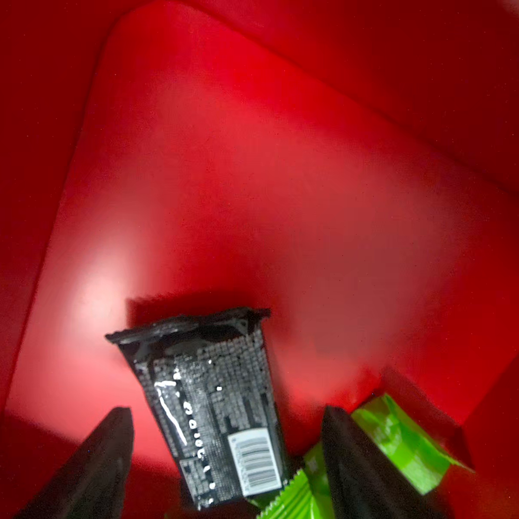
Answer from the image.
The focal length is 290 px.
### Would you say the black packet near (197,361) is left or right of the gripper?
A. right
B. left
B

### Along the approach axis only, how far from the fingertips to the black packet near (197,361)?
0.008 metres.

